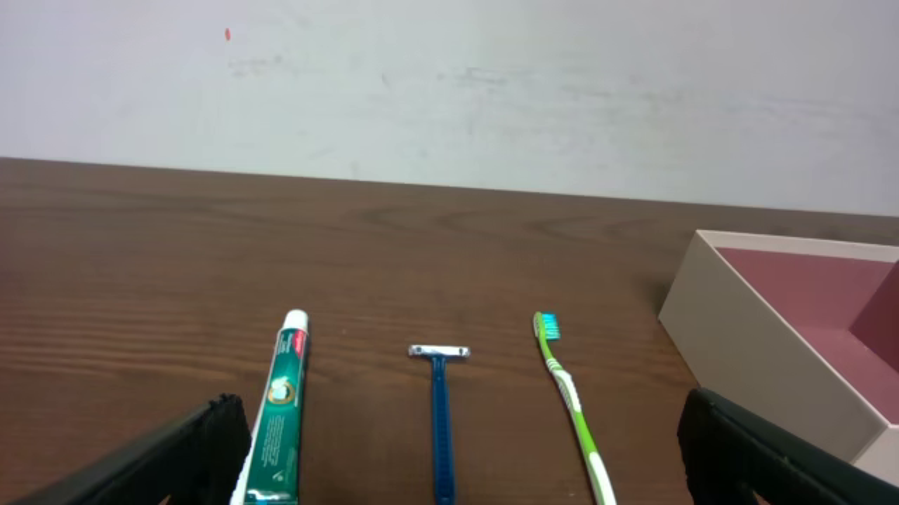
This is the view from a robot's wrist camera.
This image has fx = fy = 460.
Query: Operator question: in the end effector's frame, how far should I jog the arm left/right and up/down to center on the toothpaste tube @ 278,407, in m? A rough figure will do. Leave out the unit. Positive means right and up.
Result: [-0.10, -0.13]
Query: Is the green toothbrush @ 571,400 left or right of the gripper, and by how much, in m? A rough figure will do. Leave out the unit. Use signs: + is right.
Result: +0.08
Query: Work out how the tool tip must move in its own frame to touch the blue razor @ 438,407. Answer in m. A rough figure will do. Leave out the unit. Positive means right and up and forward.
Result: [-0.01, -0.15, +0.15]
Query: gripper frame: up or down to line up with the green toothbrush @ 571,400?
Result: down
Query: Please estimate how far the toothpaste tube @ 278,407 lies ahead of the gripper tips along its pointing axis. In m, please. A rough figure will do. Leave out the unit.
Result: 0.13
